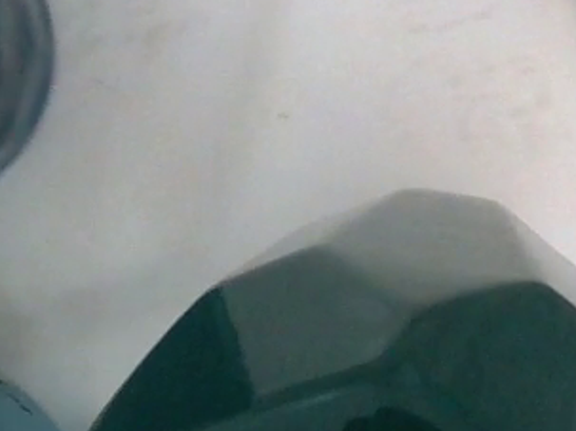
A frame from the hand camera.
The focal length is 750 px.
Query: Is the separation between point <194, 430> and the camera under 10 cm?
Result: Yes.
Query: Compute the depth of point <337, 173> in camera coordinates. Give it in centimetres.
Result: ~21.1 cm.
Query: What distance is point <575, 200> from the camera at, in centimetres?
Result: ~21.5 cm.
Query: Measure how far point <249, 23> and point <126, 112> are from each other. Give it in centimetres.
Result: ~4.1 cm.
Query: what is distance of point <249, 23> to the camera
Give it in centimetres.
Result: ~20.7 cm.
